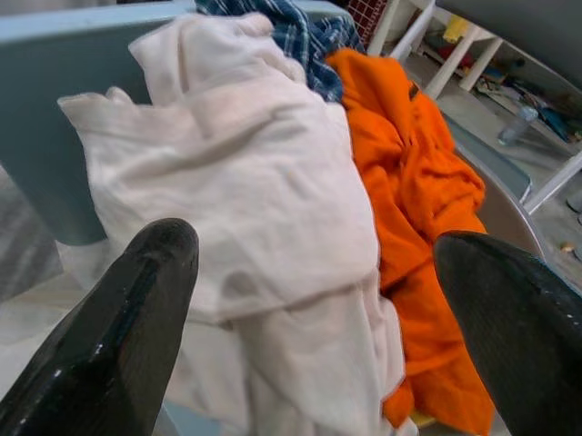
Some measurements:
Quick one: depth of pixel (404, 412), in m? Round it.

approximately 0.18 m

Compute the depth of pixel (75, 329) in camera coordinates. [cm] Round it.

approximately 6 cm

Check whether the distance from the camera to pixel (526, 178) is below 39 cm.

no

